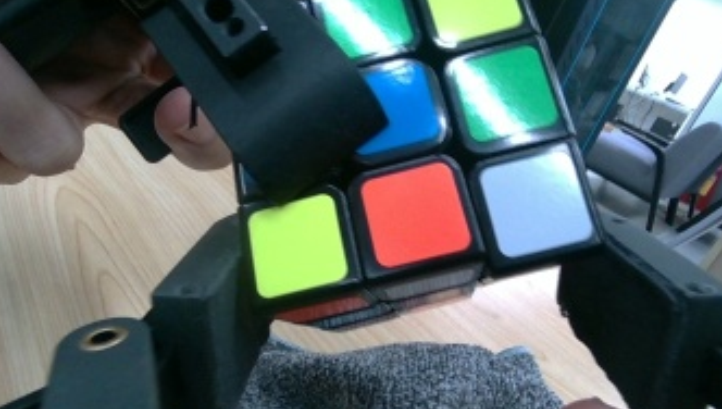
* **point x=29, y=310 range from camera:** 219 millimeters
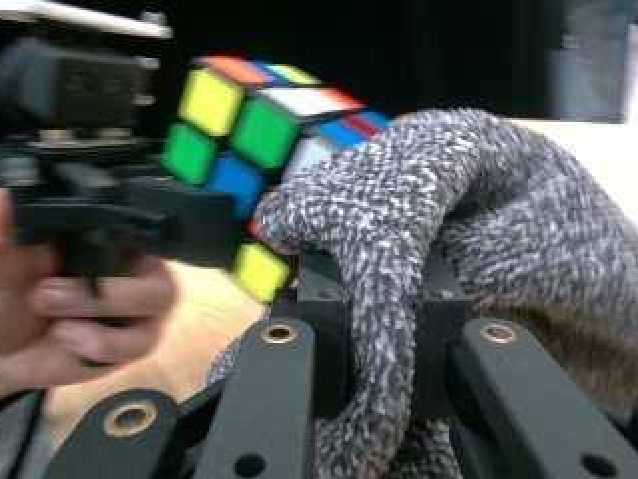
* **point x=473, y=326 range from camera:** 72 millimeters
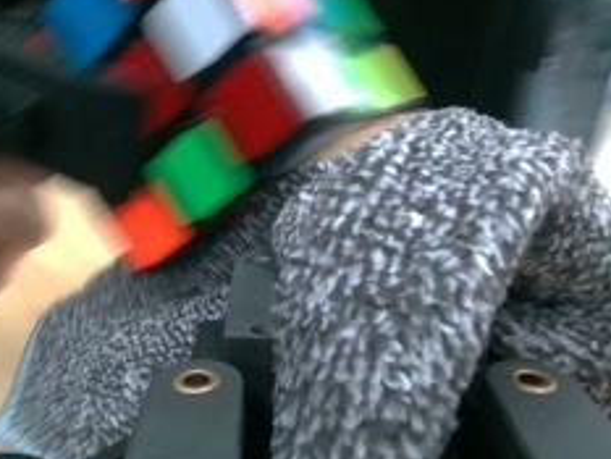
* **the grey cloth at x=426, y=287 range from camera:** 66 millimeters
